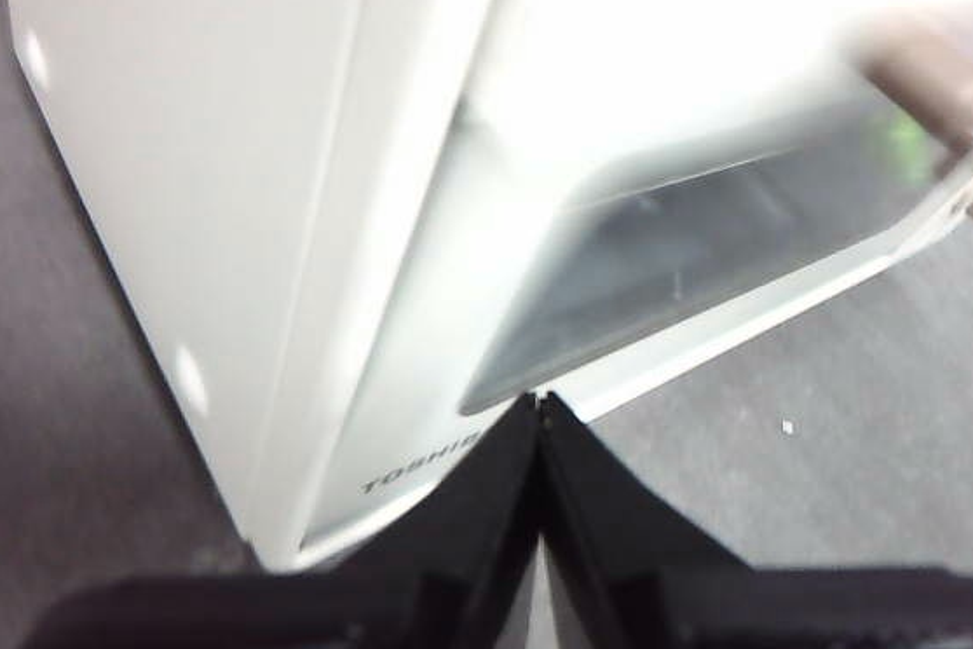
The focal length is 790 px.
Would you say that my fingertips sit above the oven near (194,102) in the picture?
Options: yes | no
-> no
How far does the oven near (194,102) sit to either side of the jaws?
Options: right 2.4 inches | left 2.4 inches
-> left 2.4 inches
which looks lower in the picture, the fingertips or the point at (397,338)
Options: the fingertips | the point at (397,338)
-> the fingertips
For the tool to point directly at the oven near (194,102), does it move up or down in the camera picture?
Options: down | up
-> up
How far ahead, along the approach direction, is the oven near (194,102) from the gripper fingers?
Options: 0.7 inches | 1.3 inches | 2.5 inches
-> 1.3 inches
